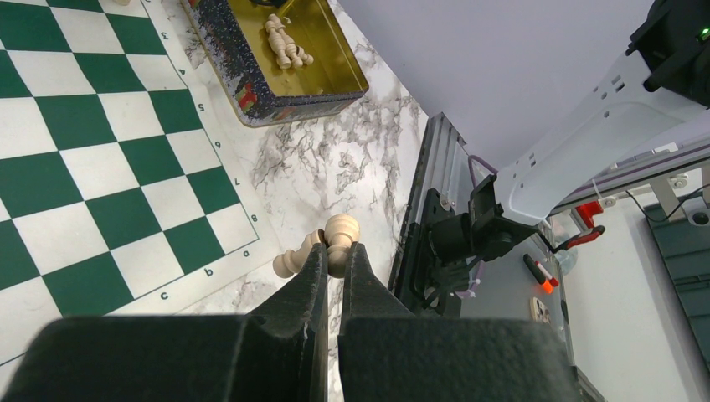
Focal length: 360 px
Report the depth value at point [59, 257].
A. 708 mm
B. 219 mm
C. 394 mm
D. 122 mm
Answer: B
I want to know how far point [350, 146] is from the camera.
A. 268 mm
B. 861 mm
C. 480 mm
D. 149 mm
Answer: C
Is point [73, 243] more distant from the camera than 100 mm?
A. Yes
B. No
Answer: A
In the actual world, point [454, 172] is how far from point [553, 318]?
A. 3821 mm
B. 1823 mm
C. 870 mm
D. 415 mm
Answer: D
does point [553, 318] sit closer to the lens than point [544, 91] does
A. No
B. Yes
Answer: A
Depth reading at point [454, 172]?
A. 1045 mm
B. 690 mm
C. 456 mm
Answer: B
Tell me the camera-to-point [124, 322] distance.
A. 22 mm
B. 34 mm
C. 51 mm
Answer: B
